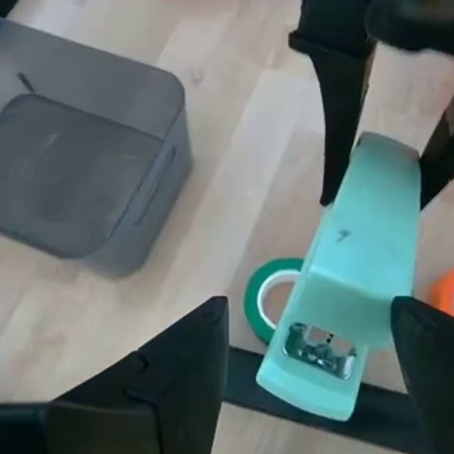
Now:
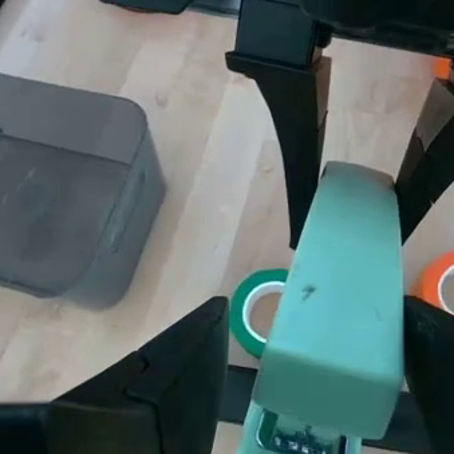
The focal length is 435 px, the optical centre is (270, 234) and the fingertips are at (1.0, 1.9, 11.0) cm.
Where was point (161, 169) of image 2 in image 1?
[190, 146]
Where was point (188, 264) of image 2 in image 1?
[207, 243]
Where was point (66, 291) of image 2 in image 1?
[83, 256]
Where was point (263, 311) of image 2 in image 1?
[276, 297]
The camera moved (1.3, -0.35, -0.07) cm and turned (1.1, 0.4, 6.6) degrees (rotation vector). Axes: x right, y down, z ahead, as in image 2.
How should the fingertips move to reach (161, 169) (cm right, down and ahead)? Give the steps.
Same point in image 1: (190, 146)
Lens distortion: small
With the camera's turn undone = (190, 146) rotated by (-1.1, -0.4, -6.6) degrees = (178, 164)
Shift in x = 178 − 161 = 17 px
Pixels from centre = 178 − 270 = -92 px
Depth = (focal length × move right − pixels from centre × move ahead) ÷ shift = (435 × 1.3 − (-92) × (-0.07)) ÷ 17 = (565.5 − 6.44) ÷ 17 = 559.06 ÷ 17 = 32.9 cm
Right of the camera = (x − centre x) × depth ÷ focal length = (161 − 270) × 32.9 ÷ 435 = -8.2 cm
Down from the camera = (y − centre y) × depth ÷ focal length = (169 − 234) × 32.9 ÷ 435 = -4.9 cm
Offset = (right, down, depth) − fingertips = (-8.2, -4.9, 32.9) − (1.0, 1.9, 11.0) = (-9.2, -6.8, 21.9) cm
Between the fingers? no
